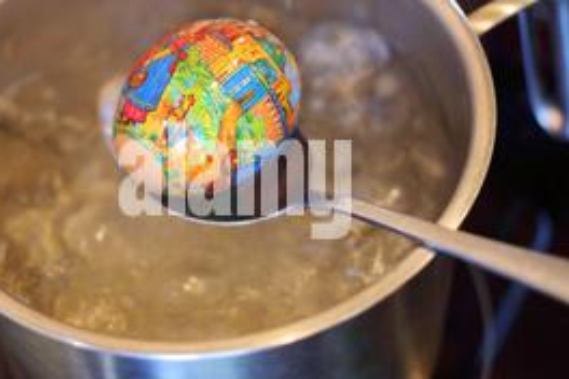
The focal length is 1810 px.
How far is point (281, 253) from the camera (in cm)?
47.9
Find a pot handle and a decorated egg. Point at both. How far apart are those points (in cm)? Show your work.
Pot handle: at (526, 7), depth ≈ 46.8 cm
Decorated egg: at (205, 106), depth ≈ 44.7 cm
Gap in the image plane ≈ 8.7 cm
Depth gap = 46.8 - 44.7 = 2.1 cm
Total distance = sqrt(gap in the image plane^2 + depth gap^2) = sqrt(8.7^2 + 2.1^2) = 8.9 cm
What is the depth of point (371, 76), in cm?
51.5
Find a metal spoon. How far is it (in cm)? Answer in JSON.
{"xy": [503, 259], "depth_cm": 39.4}
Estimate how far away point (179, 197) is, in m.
0.464
